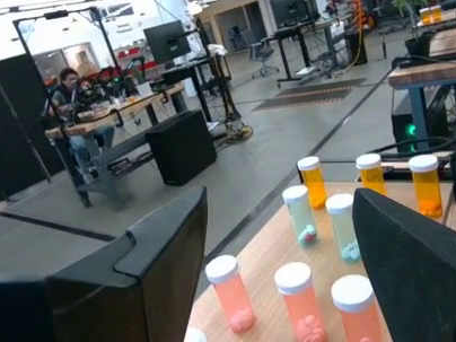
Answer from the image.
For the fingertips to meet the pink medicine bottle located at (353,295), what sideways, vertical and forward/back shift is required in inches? right by 2.1 inches / down by 4.5 inches / forward by 3.4 inches
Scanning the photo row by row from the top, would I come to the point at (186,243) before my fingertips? nope
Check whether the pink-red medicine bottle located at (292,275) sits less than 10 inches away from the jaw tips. yep
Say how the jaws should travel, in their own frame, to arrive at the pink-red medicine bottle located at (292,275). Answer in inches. right by 0.7 inches / down by 4.8 inches / forward by 4.5 inches
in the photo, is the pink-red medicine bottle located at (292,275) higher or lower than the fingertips lower
